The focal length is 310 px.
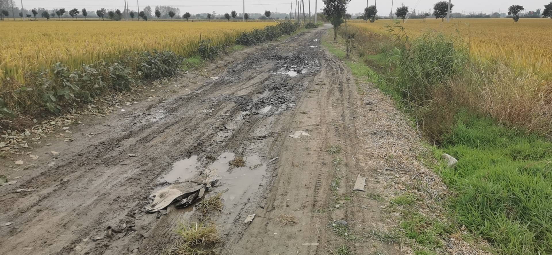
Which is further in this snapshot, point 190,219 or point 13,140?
point 13,140

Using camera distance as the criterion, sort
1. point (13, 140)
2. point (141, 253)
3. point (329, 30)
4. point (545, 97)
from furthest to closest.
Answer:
point (329, 30) → point (545, 97) → point (13, 140) → point (141, 253)

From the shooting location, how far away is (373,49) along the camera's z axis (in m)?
16.8

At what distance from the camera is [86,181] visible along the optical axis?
11.8ft

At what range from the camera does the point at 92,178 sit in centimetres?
368

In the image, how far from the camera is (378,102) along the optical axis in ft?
23.4

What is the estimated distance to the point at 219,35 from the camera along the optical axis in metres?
16.8

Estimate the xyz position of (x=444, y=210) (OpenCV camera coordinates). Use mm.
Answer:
(1777, 870, 3262)

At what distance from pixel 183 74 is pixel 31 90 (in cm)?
498

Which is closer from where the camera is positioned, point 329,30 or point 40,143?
point 40,143

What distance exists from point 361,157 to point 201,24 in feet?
104

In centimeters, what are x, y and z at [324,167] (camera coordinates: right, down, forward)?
(64, 53, 406)

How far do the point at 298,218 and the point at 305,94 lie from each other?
5201 mm

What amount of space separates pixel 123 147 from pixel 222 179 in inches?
71.3

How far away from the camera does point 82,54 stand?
22.9 feet

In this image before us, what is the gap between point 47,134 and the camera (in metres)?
4.83

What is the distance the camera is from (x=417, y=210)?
3170 mm

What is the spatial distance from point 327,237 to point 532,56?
7.53m

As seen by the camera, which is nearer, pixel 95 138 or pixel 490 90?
pixel 95 138

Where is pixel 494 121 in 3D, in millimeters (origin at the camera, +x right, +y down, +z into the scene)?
(3774, -100, 5355)

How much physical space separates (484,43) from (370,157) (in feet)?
28.2

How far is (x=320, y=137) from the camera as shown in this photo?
199 inches

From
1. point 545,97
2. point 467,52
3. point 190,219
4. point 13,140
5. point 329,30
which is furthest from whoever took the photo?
point 329,30
